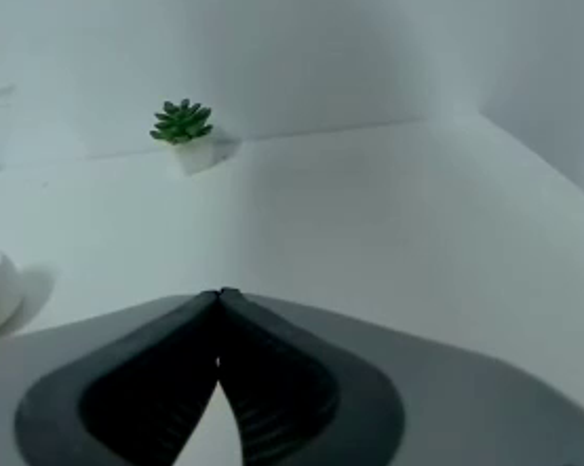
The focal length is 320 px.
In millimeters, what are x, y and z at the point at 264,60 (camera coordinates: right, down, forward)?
(-28, -205, 343)

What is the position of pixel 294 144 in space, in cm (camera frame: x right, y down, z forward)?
(0.5, -11.0, 39.3)

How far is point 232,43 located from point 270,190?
0.185 metres

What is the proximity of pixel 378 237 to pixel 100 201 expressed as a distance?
0.300 m

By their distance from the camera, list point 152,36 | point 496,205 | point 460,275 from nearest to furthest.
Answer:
point 460,275 < point 496,205 < point 152,36

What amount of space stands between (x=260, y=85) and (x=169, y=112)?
0.394 feet

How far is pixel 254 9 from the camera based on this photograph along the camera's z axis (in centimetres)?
30.2

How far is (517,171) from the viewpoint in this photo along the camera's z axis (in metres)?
0.305

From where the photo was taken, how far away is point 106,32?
0.298 metres

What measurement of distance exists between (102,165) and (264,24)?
29.8cm

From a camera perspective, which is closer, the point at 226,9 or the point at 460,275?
the point at 460,275

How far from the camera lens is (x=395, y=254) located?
25.2 cm

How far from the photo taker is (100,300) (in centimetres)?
23.1

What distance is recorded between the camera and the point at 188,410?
10.2cm

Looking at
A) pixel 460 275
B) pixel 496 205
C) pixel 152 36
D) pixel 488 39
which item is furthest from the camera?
pixel 488 39

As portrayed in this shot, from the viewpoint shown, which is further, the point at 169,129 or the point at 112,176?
the point at 112,176

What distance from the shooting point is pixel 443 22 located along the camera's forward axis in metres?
0.325

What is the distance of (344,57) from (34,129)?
47.2cm

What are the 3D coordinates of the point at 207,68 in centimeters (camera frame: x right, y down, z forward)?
(-10.0, -19.9, 34.3)

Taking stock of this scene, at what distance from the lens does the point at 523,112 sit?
0.411 meters

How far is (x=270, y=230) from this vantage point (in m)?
0.284

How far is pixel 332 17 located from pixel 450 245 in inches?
10.72
